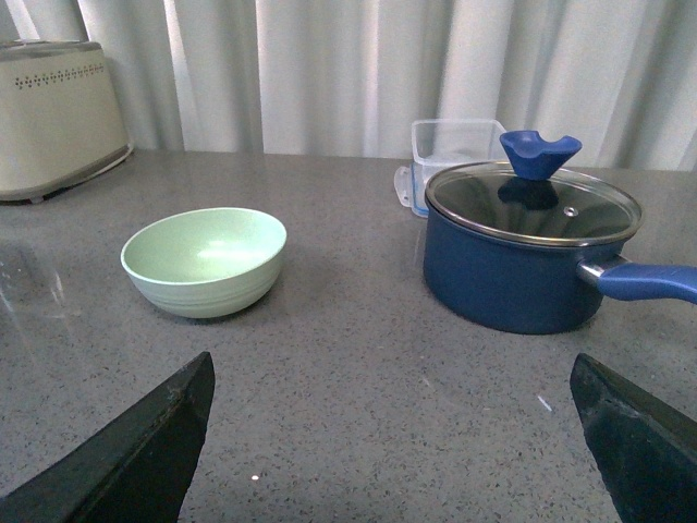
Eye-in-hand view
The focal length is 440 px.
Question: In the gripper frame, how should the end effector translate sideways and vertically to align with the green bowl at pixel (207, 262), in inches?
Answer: Left by 5.8 inches, down by 5.5 inches.

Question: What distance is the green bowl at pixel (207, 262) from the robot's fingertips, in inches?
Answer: Approximately 14.0 inches.

